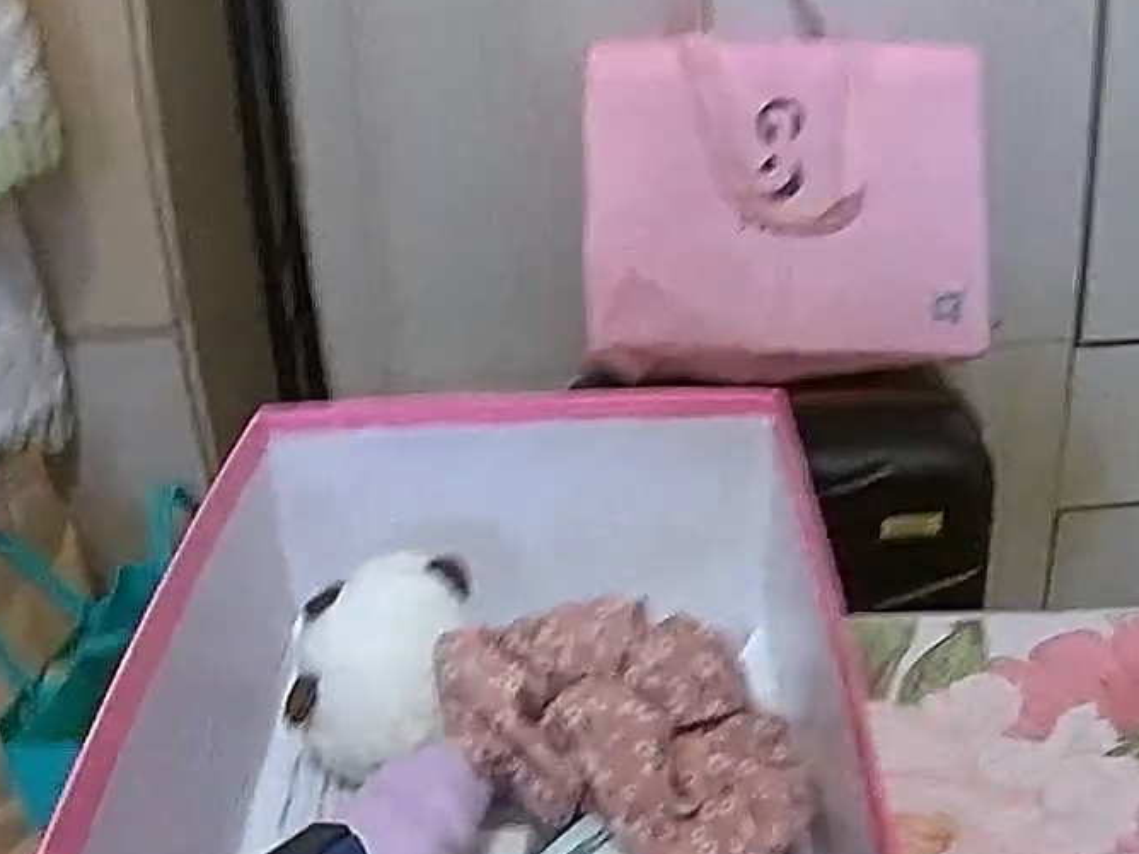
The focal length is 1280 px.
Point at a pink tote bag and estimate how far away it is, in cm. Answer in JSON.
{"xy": [788, 208], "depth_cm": 94.2}
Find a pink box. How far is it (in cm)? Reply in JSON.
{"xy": [674, 500], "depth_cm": 48.0}
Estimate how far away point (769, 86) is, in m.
0.933
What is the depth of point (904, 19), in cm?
99.1
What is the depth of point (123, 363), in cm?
114.5
